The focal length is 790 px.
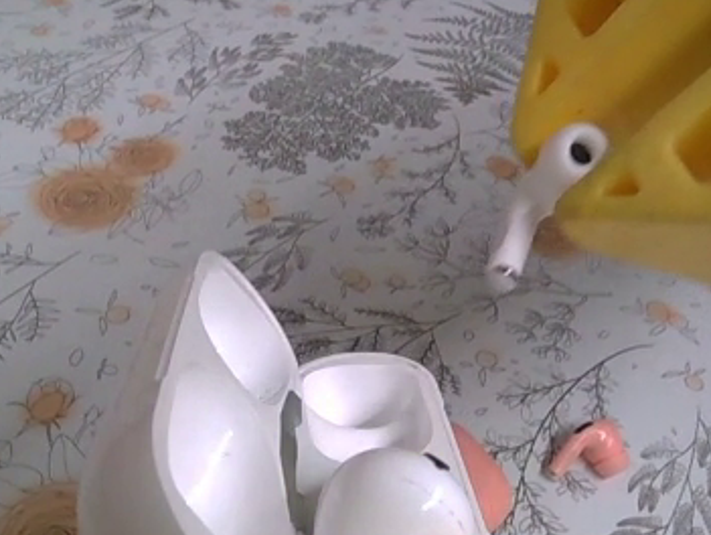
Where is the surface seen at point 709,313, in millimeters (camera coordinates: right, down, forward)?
(165, 21, 362)

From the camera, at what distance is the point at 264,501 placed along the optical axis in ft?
0.244

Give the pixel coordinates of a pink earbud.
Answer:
(594,448)

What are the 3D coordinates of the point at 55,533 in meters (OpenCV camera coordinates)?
(-0.093, 0.083, 0.242)

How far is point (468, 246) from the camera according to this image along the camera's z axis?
1.230ft

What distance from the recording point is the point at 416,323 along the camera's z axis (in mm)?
332

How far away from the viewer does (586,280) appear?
1.207 feet

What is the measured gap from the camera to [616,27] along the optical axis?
0.129 m

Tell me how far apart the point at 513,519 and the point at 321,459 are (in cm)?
19.4

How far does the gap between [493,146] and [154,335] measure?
380mm

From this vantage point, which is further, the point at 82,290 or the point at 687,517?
the point at 82,290

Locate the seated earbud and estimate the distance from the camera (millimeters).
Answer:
[389, 533], 69 millimeters

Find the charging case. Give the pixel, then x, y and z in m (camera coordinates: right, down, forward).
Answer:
(197,471), at (-0.014, 0.018, 0.067)

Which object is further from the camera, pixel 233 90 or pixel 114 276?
pixel 233 90

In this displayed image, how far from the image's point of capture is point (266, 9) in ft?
1.762

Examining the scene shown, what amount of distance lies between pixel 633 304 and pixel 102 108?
28.7 centimetres

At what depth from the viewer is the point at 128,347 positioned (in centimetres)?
30.2

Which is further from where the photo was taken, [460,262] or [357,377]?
[460,262]

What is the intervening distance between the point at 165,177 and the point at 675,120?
30.1 cm

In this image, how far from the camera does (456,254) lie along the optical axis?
37.0 centimetres
